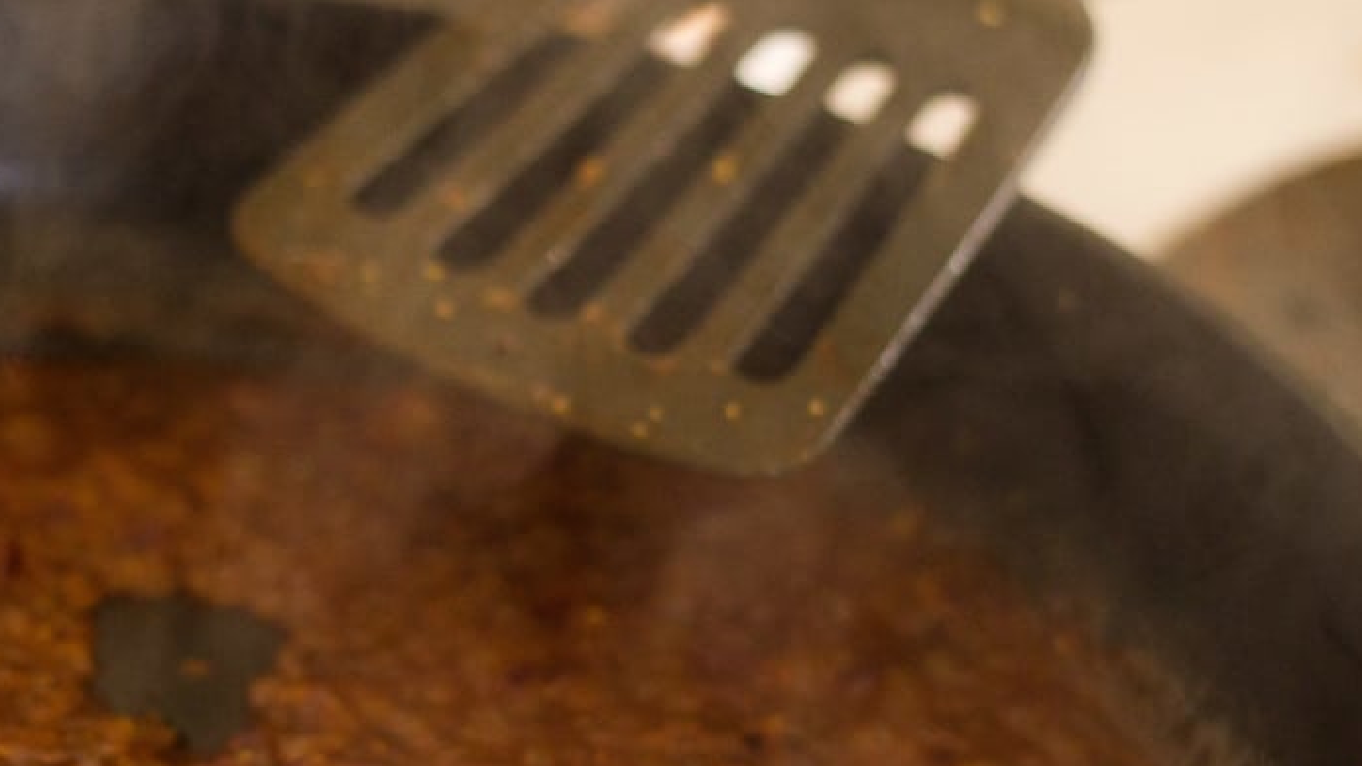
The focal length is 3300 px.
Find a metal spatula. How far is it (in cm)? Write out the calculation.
Pixel: (689, 160)
Edges: (308, 294), (1079, 10)
Span in the image = √((1079 - 308)² + (294 - 10)²) = 822 px
True span ≈ 10.5 cm
Distance = focal length × true span / span in the image = 3300 × 10.5 / 822 = 42.2 cm
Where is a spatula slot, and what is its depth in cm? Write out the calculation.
Pixel: (737, 239)
Edges: (642, 351), (837, 121)
Span in the image = √((837 - 642)² + (351 - 121)²) = 302 px
True span ≈ 4.1 cm
Distance = focal length × true span / span in the image = 3300 × 4.1 / 302 = 44.8 cm
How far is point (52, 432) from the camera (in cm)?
43.5
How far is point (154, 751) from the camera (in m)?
0.391
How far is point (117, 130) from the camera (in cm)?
46.5
